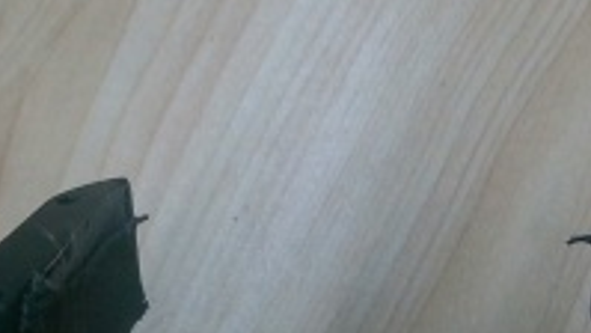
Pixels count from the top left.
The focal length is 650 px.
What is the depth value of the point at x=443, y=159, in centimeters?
14.1 centimeters
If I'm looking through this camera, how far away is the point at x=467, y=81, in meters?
0.148 meters
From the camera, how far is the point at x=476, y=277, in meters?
0.128 meters
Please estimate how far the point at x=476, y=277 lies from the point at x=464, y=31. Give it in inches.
2.4 inches
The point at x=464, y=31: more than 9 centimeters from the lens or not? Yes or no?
yes
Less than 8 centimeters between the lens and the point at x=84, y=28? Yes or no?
no
